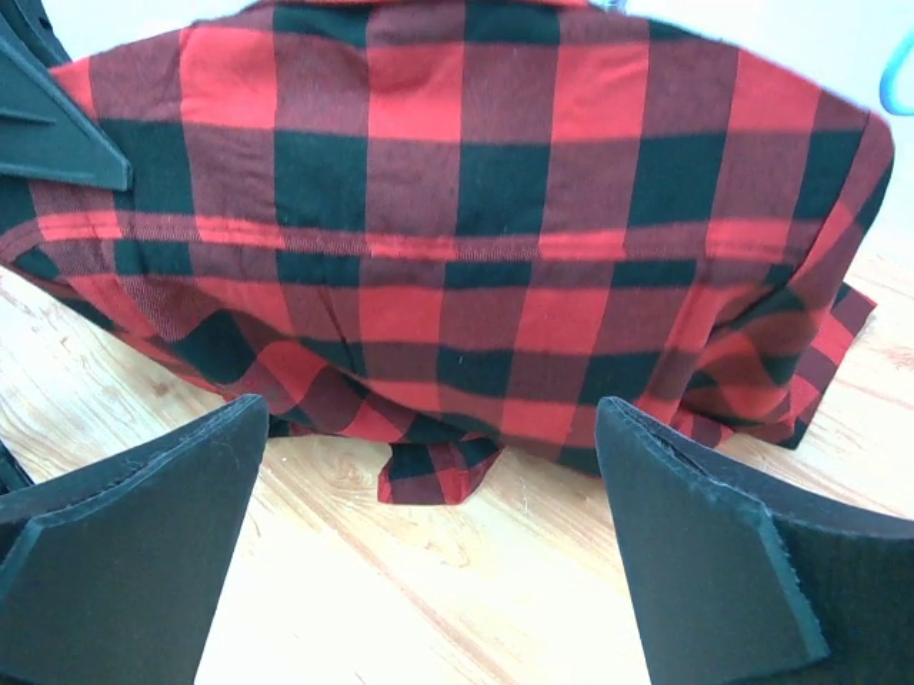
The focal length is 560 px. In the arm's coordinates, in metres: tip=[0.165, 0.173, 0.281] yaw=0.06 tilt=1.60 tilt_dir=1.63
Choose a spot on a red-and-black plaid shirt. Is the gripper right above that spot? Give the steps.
Red-and-black plaid shirt: at (436, 227)
Spot straight below the gripper: (449, 654)
Gap right in the picture ≈ 0.000 m
Gap up in the picture ≈ 0.114 m
Picture right, in the arm's axes = (cos(yaw), sin(yaw)) = (cos(0.06), sin(0.06)) = (0.998, 0.060)
Picture up, in the arm's axes = (-sin(yaw), cos(yaw)) = (-0.060, 0.998)
Move = gap right · picture right + gap up · picture up = 0.000 · (0.998, 0.060) + 0.114 · (-0.060, 0.998) = (-0.007, 0.114) m
New position = tip + move = (0.165, 0.173) + (-0.007, 0.114) = (0.158, 0.287) m
Length of the move = √((-0.007)² + 0.114²) = 0.114 m
Lined up (within 0.02 m)? 0.114 ≥ 0.02, so no
